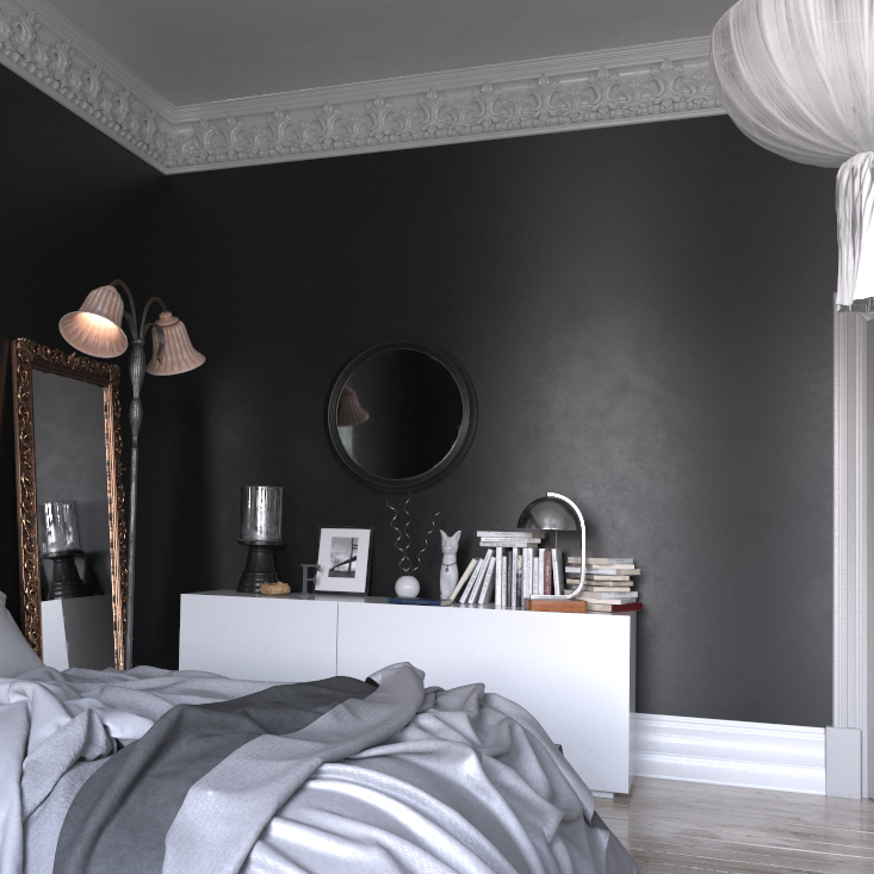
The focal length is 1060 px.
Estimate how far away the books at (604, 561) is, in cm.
548.8
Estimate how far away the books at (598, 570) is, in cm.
550.0
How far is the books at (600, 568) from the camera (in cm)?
552.2
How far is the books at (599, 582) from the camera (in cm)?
550.7
